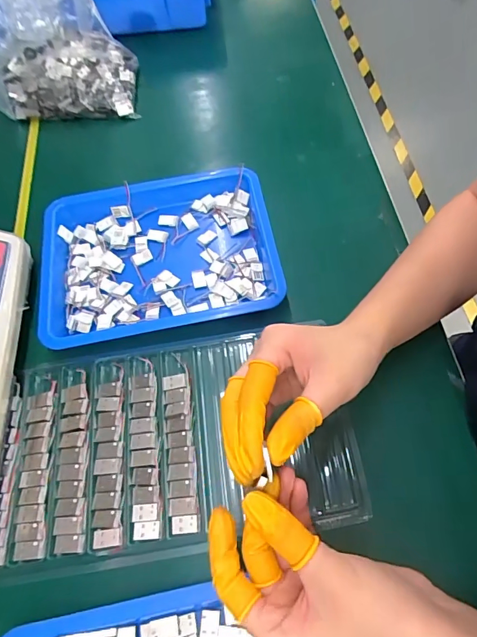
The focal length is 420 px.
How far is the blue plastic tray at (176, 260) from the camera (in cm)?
40.4
